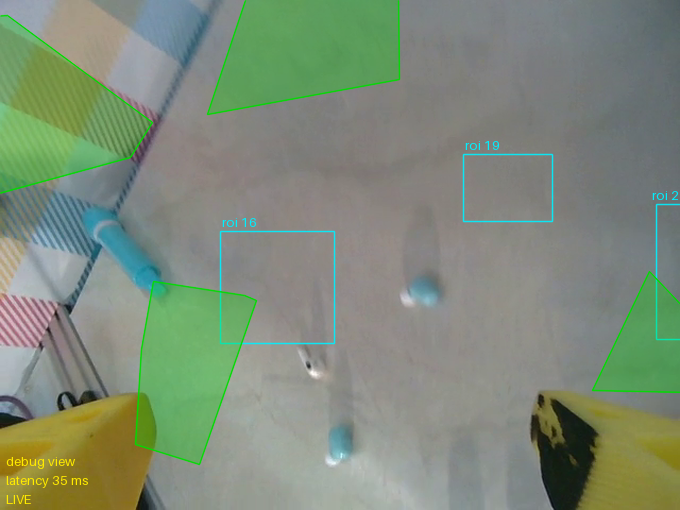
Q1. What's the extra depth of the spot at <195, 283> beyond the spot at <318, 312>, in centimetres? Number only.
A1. 11.6

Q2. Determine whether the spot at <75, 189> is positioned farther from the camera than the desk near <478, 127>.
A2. Yep

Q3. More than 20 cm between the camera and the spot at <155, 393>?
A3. Yep

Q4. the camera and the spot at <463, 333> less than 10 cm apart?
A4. Nope

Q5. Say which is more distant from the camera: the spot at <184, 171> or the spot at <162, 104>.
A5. spot at <162, 104>

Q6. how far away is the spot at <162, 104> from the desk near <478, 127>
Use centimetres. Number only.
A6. 55.5

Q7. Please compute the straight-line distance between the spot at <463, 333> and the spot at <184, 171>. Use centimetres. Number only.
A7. 41.9

